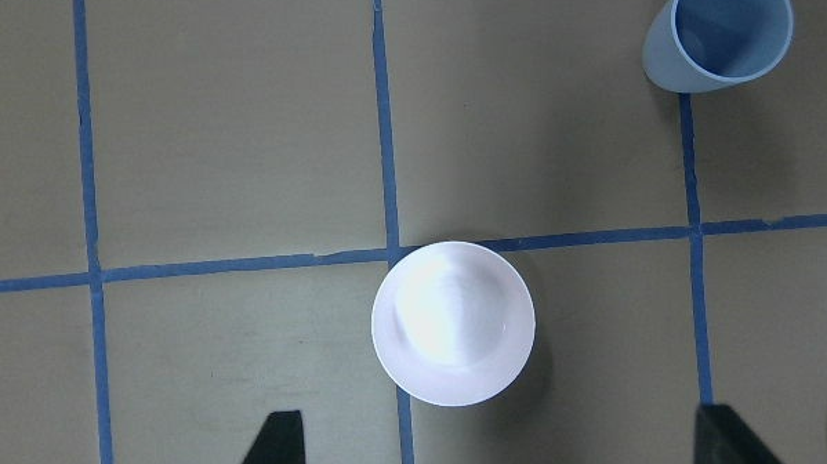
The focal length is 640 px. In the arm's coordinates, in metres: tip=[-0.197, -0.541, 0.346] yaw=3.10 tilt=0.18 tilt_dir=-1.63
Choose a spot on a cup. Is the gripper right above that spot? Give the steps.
Cup: pixel (722, 31)
Where the gripper would land: (465, 294)
Gap right in the picture ≈ 0.194 m
Gap up in the picture ≈ 0.194 m
Picture right, in the arm's axes = (cos(yaw), sin(yaw)) = (cos(3.10), sin(3.10)) = (-0.999, 0.042)
Picture up, in the arm's axes = (-sin(yaw), cos(yaw)) = (-0.042, -0.999)
Move = gap right · picture right + gap up · picture up = 0.194 · (-0.999, 0.042) + 0.194 · (-0.042, -0.999) = (-0.202, -0.186) m
Target = tip + move = (-0.197, -0.541) + (-0.202, -0.186) = (-0.399, -0.727) m
Length of the move = √((-0.202)² + (-0.186)²) = 0.275 m
Lined up (within 0.02 m)? 0.275 ≥ 0.02, so no
